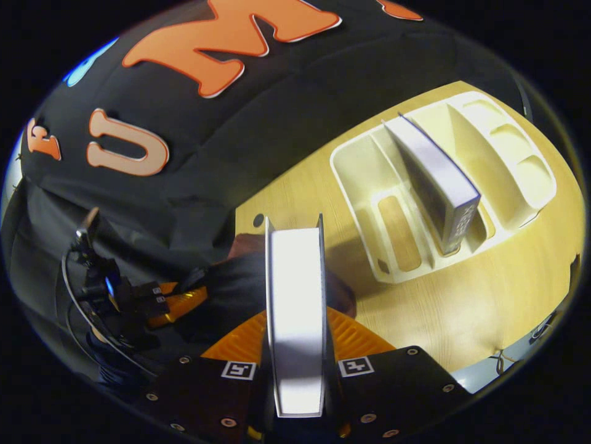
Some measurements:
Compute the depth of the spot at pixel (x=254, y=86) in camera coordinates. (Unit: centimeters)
32.0 centimeters.
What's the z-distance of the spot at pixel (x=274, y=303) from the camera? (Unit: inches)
4.3 inches.
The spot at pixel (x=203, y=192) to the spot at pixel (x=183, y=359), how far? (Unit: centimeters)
69.6 centimeters.
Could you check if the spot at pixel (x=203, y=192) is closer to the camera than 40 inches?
Yes.
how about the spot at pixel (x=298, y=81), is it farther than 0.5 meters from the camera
No.
